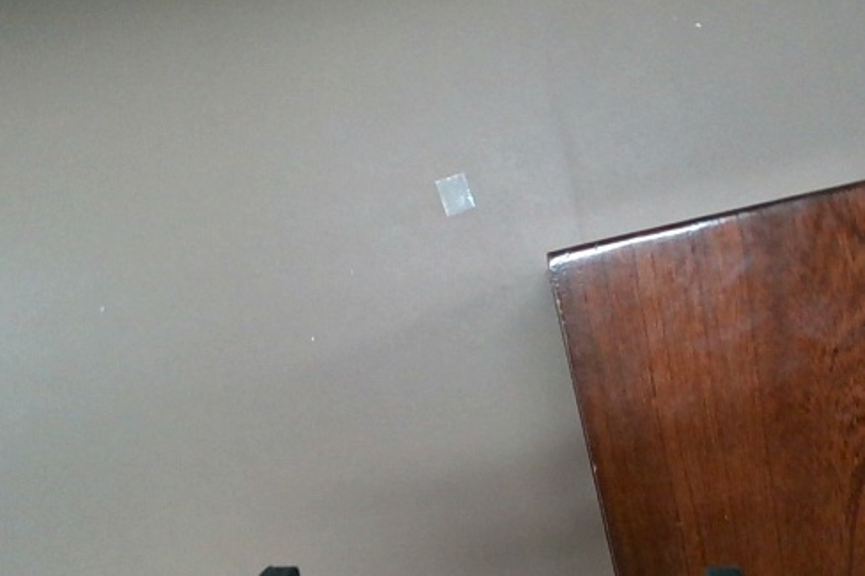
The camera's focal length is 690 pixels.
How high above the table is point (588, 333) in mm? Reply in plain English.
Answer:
Point (588, 333) is 0 mm above the table.
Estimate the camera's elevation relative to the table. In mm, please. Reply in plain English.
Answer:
The camera is 348 mm above the table.
